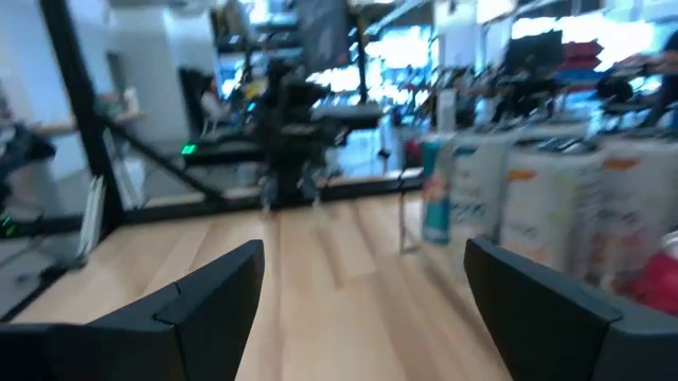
* **required lateral move for the can @ column 554, row 170:** right
